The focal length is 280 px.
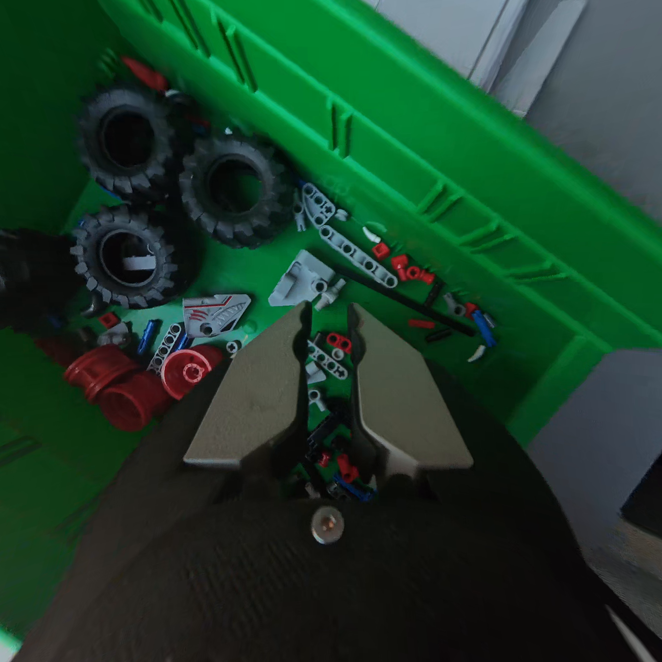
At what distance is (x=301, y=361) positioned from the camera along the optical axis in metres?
0.11

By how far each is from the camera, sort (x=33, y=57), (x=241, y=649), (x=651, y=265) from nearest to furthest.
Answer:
(x=241, y=649)
(x=651, y=265)
(x=33, y=57)

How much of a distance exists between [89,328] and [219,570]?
0.20m

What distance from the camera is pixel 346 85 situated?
0.09 metres

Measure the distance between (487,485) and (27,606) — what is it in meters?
0.15

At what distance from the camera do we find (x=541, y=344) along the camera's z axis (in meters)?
0.14

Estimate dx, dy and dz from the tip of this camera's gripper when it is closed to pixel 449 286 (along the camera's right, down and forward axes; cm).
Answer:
(7.2, -1.2, 1.7)

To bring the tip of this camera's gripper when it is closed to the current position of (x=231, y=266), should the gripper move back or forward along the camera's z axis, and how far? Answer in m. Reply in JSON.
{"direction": "forward", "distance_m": 0.021}

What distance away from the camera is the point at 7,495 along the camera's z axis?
0.11m

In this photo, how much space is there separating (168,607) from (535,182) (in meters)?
0.12

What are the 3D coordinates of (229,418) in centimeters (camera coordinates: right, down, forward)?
(-2.7, 2.3, 7.4)

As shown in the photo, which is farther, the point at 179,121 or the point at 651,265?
the point at 179,121

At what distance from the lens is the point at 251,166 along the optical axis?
5.58 inches

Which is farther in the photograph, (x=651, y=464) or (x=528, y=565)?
(x=651, y=464)

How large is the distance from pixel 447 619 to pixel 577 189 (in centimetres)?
9.4

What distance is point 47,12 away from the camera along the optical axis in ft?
0.39

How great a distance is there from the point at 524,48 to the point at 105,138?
23.2cm

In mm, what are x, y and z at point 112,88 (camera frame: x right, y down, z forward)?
(-104, -116, 133)

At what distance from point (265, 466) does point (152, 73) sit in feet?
0.70

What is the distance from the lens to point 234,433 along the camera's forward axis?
70 millimetres

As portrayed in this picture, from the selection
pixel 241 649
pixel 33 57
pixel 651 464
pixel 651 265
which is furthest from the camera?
pixel 651 464

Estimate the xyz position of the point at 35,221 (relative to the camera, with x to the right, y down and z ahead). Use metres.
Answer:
(-0.170, -0.063, 0.160)

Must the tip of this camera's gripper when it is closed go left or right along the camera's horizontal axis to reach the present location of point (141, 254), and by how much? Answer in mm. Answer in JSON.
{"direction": "left", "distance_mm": 113}

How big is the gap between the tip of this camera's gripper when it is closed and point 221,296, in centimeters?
6.6

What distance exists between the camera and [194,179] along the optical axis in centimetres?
13.6

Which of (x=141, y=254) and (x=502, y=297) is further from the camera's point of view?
(x=141, y=254)

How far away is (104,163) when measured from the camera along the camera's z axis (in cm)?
13.8
